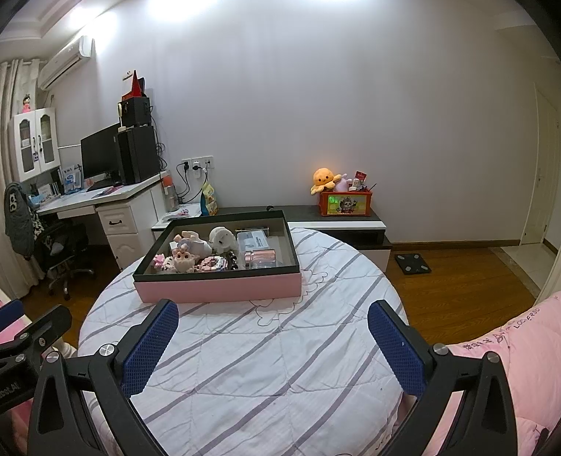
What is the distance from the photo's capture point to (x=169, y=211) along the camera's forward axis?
151.3 centimetres

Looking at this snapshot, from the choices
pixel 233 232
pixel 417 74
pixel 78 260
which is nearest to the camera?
pixel 233 232

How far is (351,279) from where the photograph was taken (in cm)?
37.9

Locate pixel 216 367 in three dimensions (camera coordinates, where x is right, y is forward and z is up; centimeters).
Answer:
(-7.8, 23.3, -17.0)

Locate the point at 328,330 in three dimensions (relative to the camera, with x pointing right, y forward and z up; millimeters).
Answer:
(66, 283, -139)

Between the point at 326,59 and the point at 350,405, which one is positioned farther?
the point at 326,59

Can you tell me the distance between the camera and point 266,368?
0.234 meters

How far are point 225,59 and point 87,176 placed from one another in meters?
1.454

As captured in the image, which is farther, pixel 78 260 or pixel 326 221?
pixel 78 260

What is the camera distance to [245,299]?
34.6 centimetres

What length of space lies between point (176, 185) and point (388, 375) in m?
1.725

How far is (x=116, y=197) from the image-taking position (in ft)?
3.479

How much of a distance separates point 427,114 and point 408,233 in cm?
98.4

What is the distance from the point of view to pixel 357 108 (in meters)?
1.320

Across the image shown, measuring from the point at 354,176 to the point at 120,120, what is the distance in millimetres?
1656

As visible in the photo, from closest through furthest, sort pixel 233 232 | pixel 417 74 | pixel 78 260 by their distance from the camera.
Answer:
pixel 233 232 < pixel 417 74 < pixel 78 260

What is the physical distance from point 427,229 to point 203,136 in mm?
1924

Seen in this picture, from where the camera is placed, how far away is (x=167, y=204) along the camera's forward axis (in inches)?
59.14

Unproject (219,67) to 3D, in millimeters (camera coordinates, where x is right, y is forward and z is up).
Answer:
(-397, 1218, 1090)

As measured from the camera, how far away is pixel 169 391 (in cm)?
19.1

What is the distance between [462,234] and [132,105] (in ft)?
9.440

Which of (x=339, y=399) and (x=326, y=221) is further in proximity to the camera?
(x=326, y=221)

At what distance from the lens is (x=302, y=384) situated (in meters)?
0.211
